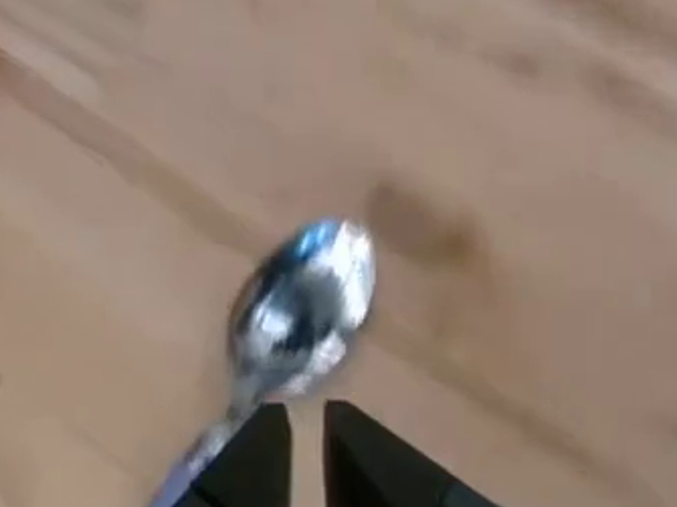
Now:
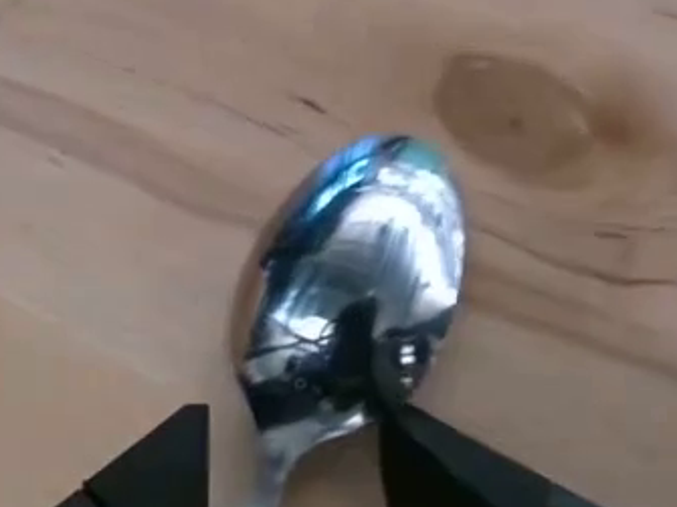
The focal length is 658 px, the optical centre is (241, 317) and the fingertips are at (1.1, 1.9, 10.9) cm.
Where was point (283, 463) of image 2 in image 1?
[246, 398]
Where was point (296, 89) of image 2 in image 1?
[285, 177]
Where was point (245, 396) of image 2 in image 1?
[231, 358]
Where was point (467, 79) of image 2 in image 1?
[386, 196]
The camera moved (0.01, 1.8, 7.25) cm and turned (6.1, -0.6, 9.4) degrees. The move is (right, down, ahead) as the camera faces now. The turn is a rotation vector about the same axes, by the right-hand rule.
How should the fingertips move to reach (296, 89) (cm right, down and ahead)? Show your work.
Same point in image 1: (285, 177)
Lens distortion: small
Corrected for the turn = (285, 177) rotated by (-6.1, 0.6, -9.4) degrees = (274, 243)
Parallax in y = 243 − 89 = 154 px
Pixels from centre = 243 − 317 = -74 px
Depth = (focal length × move down − pixels from centre × move ahead) ÷ parallax = (658 × 1.8 − (-74) × 7.25) ÷ 154 = (1184.4 − (-536.5)) ÷ 154 = 1720.9 ÷ 154 = 11.2 cm
Right of the camera = (x − centre x) × depth ÷ focal length = (296 − 241) × 11.2 ÷ 658 = 0.9 cm
Down from the camera = (y − centre y) × depth ÷ focal length = (89 − 317) × 11.2 ÷ 658 = -3.9 cm
From the fingertips = (right, down, depth) − fingertips = (0.9, -3.9, 11.2) − (1.1, 1.9, 10.9) = (-0.2, -5.8, 0.3) cm
Between the fingers? no
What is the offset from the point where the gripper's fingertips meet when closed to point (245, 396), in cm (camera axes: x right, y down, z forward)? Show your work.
Same point in image 1: (231, 358)
Lens distortion: small
Corrected for the turn = (231, 358) rotated by (-6.1, 0.6, -9.4) degrees = (250, 429)
Parallax in y = 429 − 396 = 33 px
Pixels from centre = 429 − 317 = 112 px
Depth = (focal length × move down − pixels from centre × move ahead) ÷ parallax = (658 × 1.8 − 112 × 7.25) ÷ 33 = (1184.4 − 812) ÷ 33 = 372.4 ÷ 33 = 11.3 cm
Right of the camera = (x − centre x) × depth ÷ focal length = (245 − 241) × 11.3 ÷ 658 = 0.1 cm
Down from the camera = (y − centre y) × depth ÷ focal length = (396 − 317) × 11.3 ÷ 658 = 1.4 cm
From the fingertips = (right, down, depth) − fingertips = (0.1, 1.4, 11.3) − (1.1, 1.9, 10.9) = (-1.0, -0.5, 0.4) cm
Between the fingers? yes
